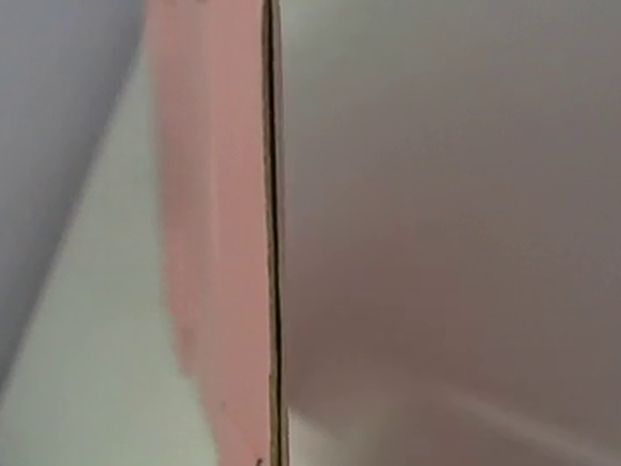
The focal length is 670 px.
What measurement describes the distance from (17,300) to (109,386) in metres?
0.308

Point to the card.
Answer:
[273,198]

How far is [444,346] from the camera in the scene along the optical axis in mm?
251

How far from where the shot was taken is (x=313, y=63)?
417 mm

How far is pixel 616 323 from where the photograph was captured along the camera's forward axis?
0.202 metres

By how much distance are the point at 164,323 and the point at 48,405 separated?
0.698 ft

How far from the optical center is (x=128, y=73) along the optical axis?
2.583 feet

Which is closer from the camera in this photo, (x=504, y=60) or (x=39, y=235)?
(x=504, y=60)

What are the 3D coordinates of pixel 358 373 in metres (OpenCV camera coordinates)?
(0.020, 0.060, 0.282)

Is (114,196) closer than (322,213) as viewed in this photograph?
No

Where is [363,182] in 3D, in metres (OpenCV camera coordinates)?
(0.025, -0.024, 0.331)

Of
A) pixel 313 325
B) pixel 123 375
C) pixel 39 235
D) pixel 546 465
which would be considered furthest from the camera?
pixel 39 235

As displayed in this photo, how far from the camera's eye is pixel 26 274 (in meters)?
0.735

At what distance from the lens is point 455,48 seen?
31.3 centimetres

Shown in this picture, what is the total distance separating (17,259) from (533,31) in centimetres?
62.6

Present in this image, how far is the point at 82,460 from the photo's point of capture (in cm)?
47.8

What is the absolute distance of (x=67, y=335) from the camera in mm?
612

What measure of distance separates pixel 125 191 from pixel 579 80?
0.462 metres
